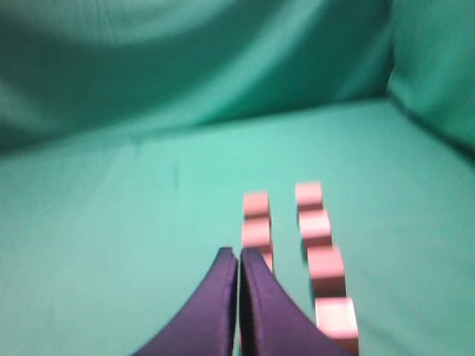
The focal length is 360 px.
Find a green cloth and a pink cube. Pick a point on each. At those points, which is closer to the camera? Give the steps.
Green cloth: at (433, 77), depth ≈ 51.6 cm
Pink cube: at (314, 222), depth ≈ 37.8 cm
Depths: 37.8 < 51.6
Closer: pink cube
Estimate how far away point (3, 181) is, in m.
0.676
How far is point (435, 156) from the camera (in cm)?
47.9
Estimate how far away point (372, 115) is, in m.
0.610
